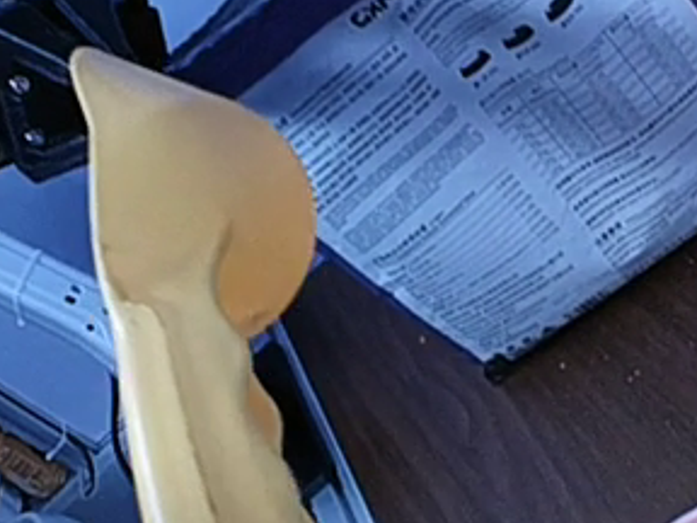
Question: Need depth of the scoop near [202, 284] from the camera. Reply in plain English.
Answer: The distance from the camera to the scoop near [202, 284] is 16.0 cm.

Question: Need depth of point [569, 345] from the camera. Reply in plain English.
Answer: The distance from the camera to point [569, 345] is 53.0 cm.

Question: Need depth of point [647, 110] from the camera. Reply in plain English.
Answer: The distance from the camera to point [647, 110] is 41.8 cm.

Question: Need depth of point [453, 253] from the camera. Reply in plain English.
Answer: The distance from the camera to point [453, 253] is 46.3 cm.

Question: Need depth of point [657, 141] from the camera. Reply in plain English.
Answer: The distance from the camera to point [657, 141] is 43.0 cm.

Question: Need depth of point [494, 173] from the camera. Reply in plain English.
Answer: The distance from the camera to point [494, 173] is 44.5 cm.

